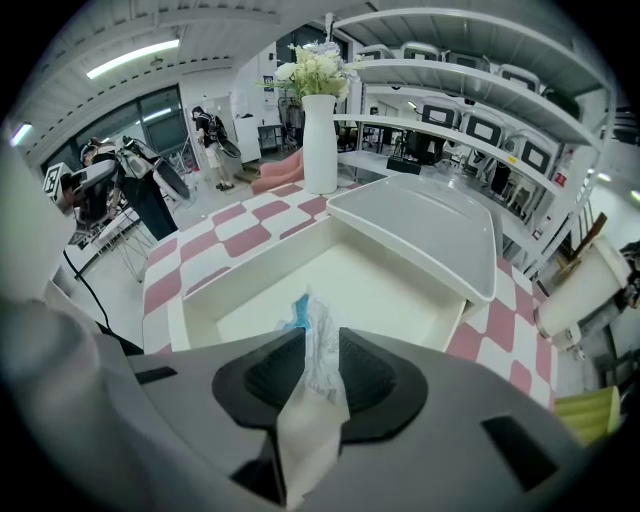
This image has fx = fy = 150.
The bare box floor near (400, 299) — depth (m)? 0.157 m
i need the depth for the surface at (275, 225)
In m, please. 0.301 m
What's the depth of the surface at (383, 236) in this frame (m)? 0.136 m
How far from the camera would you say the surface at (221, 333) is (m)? 0.143 m
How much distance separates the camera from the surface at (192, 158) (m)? 2.502 m
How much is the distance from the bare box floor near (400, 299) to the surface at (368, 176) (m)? 2.114 m
